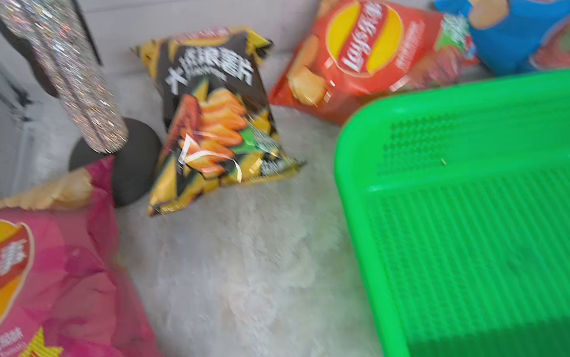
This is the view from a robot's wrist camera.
**Question:** How far into the scene is the magenta bag located at (20, 300), counting from the camera?
**Answer:** About 189 millimeters

**Question:** What's the as-the-crow-flies distance from the point at (170, 104) to the magenta bag located at (20, 300)?
**Answer:** About 206 millimeters

**Question:** Distance of the point at (433, 106) from the lens?
**Answer:** About 279 millimeters

**Question:** how far the point at (566, 265) from the point at (338, 25)
**Answer:** About 327 millimeters

**Question:** I'm checking: the point at (443, 286) further than 100 millimeters from the camera?
**Answer:** Yes

**Question:** What's the distance from my viewpoint to the point at (432, 241)?
**Answer:** About 315 millimeters

